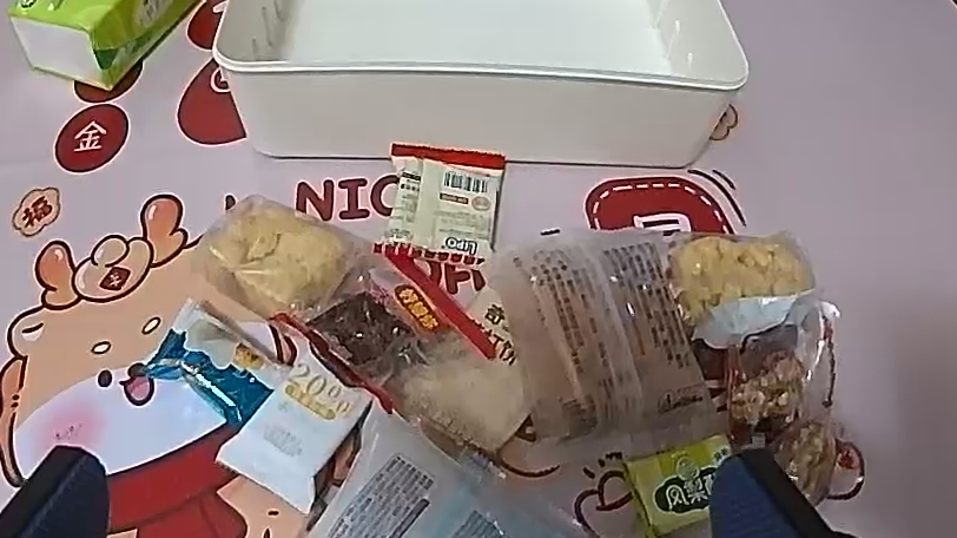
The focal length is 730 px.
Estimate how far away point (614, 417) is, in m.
0.324
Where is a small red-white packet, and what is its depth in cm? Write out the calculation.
Position in the image: (446, 197)
Edges: (394, 199), (496, 212)
Size in pixels = sqrt((496 - 394)^2 + (212 - 199)^2) = 103 px
Physical size ≈ 6.0 cm
Distance = focal length * physical size / size in pixels = 730 * 6.0 / 103 = 42.5 cm
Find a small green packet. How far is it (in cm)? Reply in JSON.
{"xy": [679, 490], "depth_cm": 32.0}
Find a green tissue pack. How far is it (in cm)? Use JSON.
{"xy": [107, 0], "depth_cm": 46.5}
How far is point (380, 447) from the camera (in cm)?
32.2
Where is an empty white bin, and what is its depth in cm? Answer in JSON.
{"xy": [479, 130], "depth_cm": 43.1}
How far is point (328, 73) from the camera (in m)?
0.389
